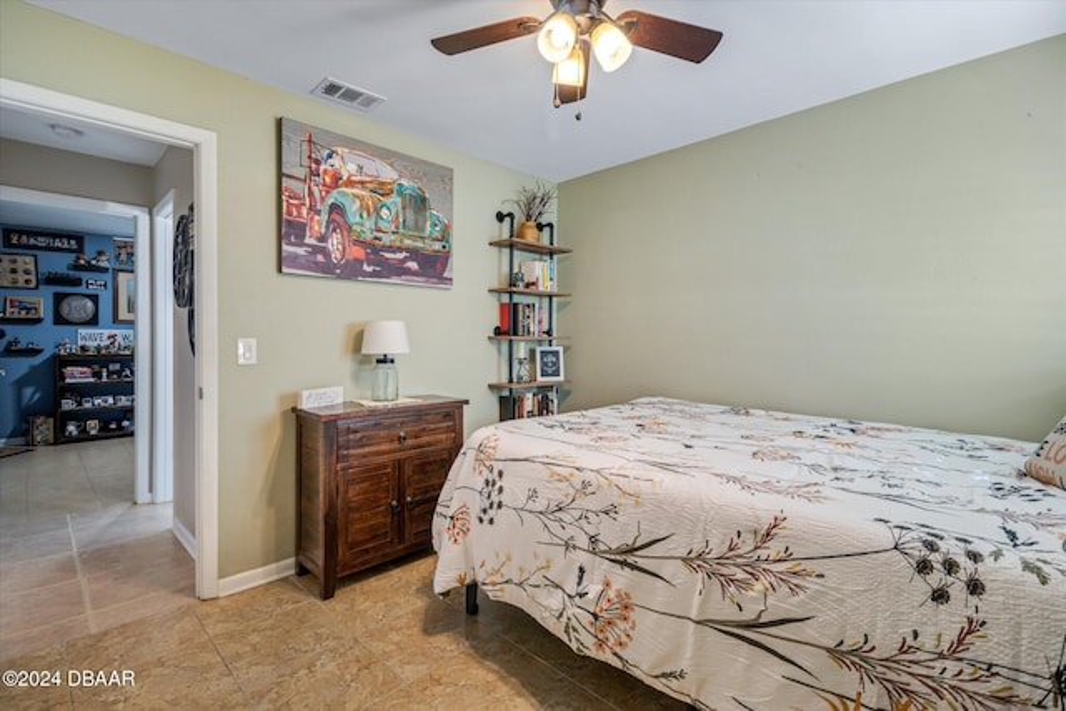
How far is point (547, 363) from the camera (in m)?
3.725
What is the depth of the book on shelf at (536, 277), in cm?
364.8
